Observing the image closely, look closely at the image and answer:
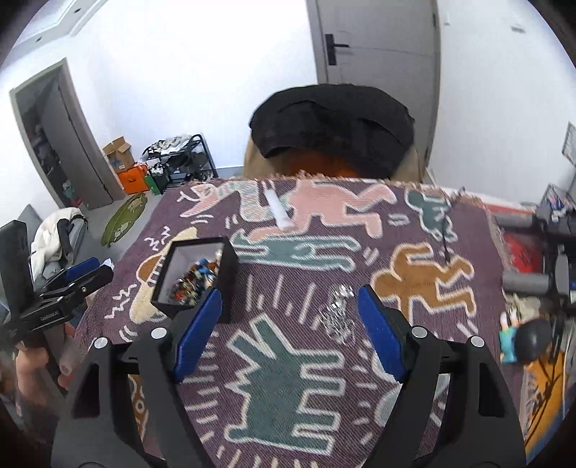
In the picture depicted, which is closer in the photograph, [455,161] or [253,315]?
[253,315]

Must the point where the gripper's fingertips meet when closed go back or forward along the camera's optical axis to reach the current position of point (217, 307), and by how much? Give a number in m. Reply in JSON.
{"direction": "back", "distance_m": 0.019}

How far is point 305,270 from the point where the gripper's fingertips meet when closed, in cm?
20.6

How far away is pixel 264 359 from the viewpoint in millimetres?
246

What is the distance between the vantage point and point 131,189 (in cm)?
219.4

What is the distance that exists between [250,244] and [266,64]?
4.837 feet

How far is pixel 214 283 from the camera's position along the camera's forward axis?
268 millimetres

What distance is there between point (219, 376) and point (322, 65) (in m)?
1.649

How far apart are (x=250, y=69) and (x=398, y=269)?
1625mm

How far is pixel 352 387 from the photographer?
8.07 inches

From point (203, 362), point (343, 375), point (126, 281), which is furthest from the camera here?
point (126, 281)

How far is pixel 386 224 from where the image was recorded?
0.370m

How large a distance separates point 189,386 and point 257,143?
579 millimetres

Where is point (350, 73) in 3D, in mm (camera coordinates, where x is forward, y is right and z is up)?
(1190, 425, 1068)

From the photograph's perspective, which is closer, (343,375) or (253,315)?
(343,375)

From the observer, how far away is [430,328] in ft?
0.757

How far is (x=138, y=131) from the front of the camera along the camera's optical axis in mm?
1753

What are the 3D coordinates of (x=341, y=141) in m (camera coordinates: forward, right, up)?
(0.569, 0.147, 0.248)

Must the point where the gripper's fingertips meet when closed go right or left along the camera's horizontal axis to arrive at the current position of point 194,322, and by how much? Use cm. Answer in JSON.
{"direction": "left", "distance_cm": 4.2}

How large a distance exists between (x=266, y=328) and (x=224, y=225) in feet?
0.764

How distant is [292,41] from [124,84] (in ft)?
5.353

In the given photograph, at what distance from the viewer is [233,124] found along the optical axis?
1.644m

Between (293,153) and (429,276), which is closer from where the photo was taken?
(429,276)

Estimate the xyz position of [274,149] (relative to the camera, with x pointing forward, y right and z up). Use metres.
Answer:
(0.565, -0.038, 0.218)

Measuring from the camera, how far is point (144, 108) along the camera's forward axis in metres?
1.551

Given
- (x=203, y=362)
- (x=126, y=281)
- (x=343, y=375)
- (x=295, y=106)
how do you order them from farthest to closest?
(x=295, y=106), (x=126, y=281), (x=203, y=362), (x=343, y=375)

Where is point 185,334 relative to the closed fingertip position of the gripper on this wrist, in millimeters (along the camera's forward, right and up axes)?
(-53, -43, -6)
